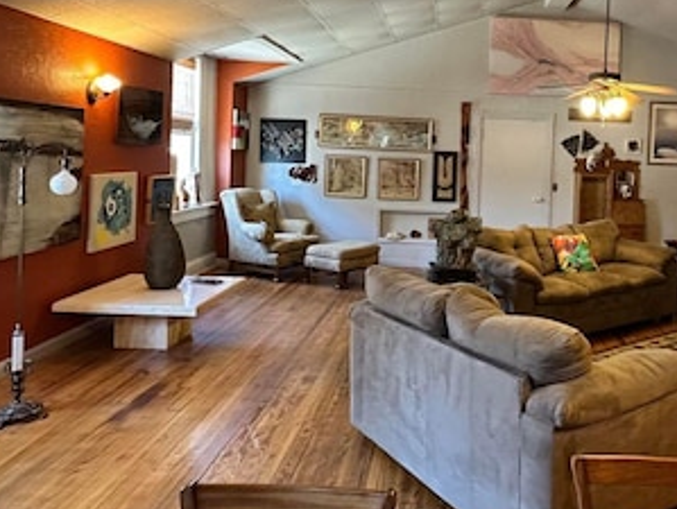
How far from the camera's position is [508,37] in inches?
286

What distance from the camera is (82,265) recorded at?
17.2ft

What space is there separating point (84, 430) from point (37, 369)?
1109 millimetres

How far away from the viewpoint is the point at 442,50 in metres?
7.50

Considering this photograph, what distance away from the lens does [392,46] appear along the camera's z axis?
7.61 m

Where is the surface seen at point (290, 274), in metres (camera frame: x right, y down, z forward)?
(-0.45, 0.18, 7.50)

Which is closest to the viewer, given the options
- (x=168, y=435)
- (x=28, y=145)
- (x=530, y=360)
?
(x=530, y=360)

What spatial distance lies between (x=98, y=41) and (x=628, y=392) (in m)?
4.45

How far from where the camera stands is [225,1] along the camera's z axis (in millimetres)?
4558

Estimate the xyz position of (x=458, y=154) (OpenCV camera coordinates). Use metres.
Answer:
(1.51, -1.25, 7.65)

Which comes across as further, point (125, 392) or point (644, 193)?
point (644, 193)

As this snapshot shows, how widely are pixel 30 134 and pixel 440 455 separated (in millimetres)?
3176

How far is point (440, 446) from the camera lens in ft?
8.92

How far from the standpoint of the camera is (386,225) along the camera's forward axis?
802 centimetres

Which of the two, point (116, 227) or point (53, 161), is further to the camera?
point (116, 227)

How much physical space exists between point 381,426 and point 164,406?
54.1 inches

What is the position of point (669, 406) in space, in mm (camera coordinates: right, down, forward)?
(1291, 594, 2352)

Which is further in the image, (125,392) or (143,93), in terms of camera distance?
(143,93)

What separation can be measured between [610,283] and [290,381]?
2622mm

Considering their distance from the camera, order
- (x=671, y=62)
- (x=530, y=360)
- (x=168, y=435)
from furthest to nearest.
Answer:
(x=671, y=62) → (x=168, y=435) → (x=530, y=360)

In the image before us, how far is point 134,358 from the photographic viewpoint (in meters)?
4.84

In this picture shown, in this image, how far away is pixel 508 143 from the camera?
24.7ft

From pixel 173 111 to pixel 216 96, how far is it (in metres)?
1.01
